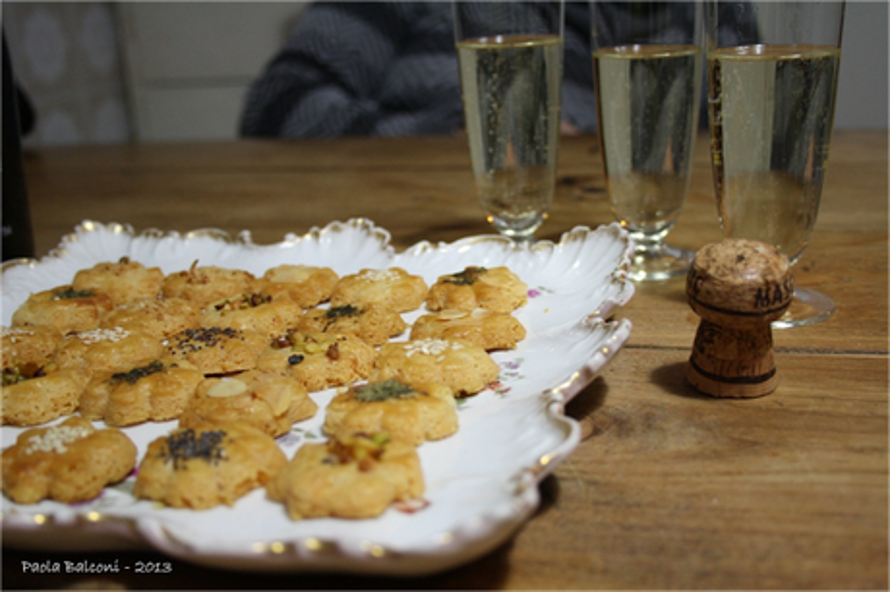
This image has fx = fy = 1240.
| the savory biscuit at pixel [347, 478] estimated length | 4 cm |
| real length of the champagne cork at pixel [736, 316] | 5 cm |
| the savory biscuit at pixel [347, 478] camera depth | 32 cm |
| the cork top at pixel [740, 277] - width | 3 cm |
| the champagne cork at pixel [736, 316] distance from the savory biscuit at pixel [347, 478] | 13 cm |
